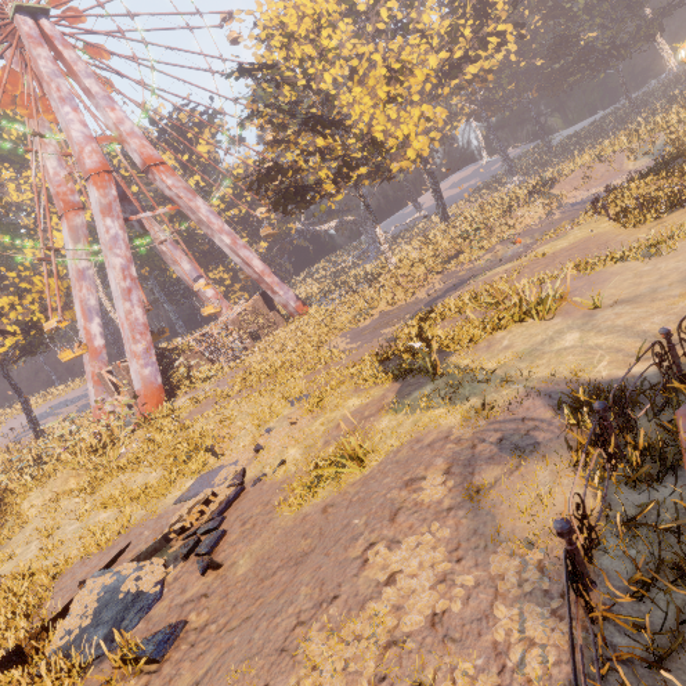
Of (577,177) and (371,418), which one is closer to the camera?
(371,418)

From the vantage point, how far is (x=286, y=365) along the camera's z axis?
2132 centimetres

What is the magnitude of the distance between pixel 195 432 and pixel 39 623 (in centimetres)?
759

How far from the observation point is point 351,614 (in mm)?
5182

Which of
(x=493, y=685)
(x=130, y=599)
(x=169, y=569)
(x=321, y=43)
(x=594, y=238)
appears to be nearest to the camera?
(x=493, y=685)

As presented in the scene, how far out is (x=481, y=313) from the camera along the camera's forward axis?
573 inches

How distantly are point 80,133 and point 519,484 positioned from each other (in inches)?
1330

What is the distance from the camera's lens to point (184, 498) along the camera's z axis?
12.4 metres

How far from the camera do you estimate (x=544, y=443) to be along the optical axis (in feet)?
21.0

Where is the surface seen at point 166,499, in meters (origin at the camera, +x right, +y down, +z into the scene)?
(-5.08, 4.52, 13.03)

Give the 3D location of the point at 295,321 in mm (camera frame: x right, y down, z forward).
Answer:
(-3942, -1843, 37068)

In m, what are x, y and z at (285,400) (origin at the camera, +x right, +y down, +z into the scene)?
(-2.02, 2.02, 15.84)

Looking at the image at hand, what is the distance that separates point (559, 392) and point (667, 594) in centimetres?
363

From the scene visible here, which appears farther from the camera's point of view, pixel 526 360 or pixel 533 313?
pixel 533 313

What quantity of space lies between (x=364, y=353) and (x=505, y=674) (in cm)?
1359

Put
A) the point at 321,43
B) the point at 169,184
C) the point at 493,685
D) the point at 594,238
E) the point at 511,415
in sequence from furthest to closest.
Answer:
the point at 169,184 > the point at 321,43 > the point at 594,238 > the point at 511,415 > the point at 493,685

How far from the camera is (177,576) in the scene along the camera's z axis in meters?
8.65

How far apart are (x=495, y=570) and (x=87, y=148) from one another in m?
33.7

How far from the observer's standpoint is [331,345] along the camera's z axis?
2498 centimetres

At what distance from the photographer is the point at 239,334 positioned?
35.5 meters

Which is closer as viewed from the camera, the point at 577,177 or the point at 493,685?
the point at 493,685

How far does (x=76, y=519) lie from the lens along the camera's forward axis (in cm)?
1495

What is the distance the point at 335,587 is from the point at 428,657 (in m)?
1.76
